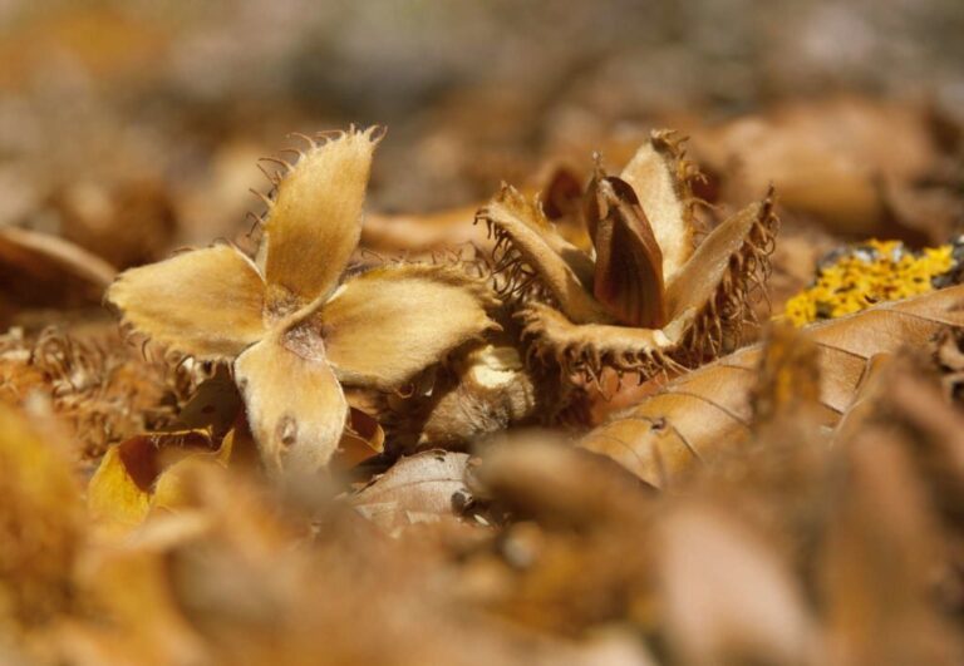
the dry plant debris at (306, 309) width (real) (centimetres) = 4
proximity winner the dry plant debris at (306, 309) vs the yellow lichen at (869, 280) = dry plant debris
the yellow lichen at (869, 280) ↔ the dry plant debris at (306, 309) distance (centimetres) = 8
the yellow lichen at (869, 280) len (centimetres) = 2
